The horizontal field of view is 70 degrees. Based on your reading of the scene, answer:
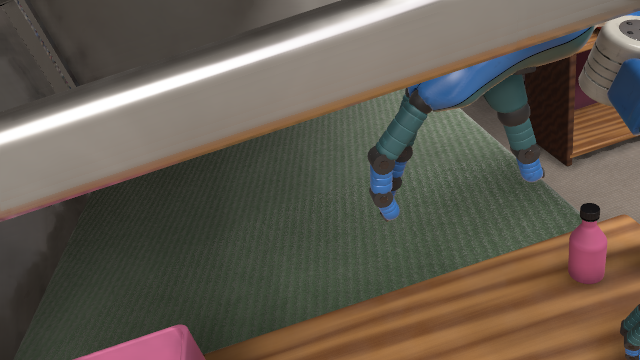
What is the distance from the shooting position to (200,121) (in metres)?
0.180

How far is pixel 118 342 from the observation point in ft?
3.508

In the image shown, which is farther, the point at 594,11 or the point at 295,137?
the point at 295,137

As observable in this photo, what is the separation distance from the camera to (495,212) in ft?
3.573

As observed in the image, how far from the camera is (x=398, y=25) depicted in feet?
0.572

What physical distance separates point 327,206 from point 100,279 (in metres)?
0.668

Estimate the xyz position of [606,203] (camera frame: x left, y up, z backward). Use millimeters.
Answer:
(-1124, -92, -1804)

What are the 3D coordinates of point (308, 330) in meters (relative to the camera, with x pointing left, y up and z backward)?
(0.019, -0.247, -0.756)

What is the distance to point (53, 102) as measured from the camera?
175 mm

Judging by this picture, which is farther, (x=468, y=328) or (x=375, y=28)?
(x=468, y=328)

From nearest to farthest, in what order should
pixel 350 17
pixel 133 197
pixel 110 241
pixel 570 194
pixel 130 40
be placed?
pixel 350 17 < pixel 110 241 < pixel 133 197 < pixel 570 194 < pixel 130 40

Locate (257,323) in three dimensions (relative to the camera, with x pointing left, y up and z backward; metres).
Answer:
(0.136, -0.313, -1.004)

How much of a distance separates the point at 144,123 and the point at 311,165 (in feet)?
4.319

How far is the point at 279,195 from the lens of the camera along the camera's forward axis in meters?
1.397

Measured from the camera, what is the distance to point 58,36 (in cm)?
224.2

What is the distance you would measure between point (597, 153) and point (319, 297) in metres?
1.669

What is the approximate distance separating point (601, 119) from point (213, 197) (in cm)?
181.3

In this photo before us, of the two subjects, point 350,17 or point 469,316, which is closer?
point 350,17

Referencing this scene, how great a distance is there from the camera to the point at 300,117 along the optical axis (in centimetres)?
18.8

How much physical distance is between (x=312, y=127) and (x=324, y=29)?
1.550 m

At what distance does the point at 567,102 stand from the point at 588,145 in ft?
0.896

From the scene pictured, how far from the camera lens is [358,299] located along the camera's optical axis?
98.4 centimetres

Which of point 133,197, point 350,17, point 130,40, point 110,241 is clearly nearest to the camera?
point 350,17
